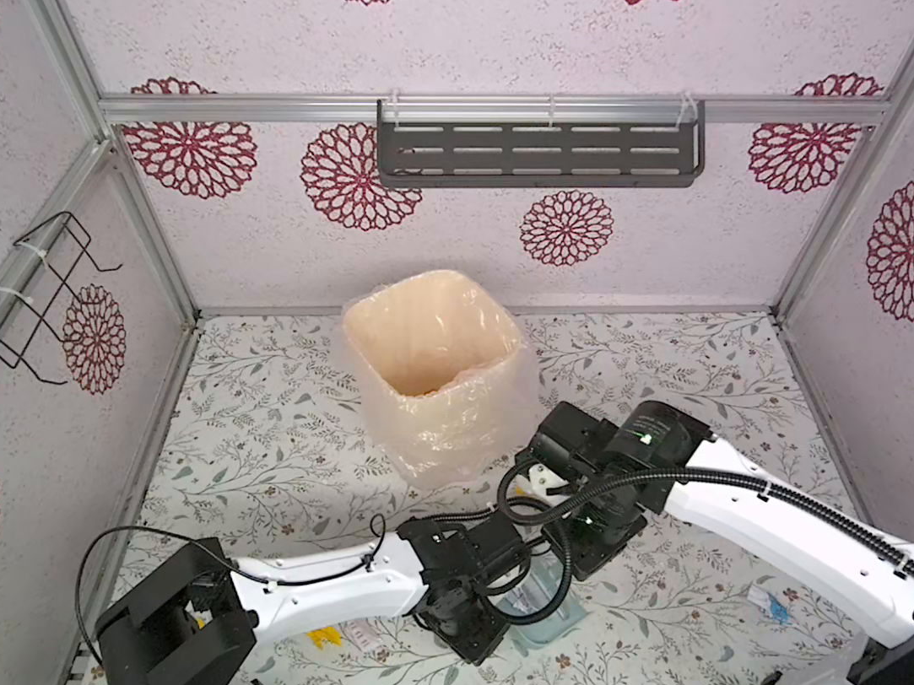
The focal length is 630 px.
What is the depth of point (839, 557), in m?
0.447
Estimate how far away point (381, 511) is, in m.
0.972
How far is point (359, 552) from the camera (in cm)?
54.8
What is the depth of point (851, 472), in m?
1.068
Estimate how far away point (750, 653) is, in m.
0.840
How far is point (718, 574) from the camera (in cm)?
91.0
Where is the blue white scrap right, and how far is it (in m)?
(764, 599), 0.869 m
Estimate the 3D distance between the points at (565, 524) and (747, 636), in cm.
40.0
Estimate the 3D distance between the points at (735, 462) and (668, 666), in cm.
46.4
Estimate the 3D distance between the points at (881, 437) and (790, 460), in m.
0.142
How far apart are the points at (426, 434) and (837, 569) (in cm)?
47.5
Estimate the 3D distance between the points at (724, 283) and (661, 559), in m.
0.607
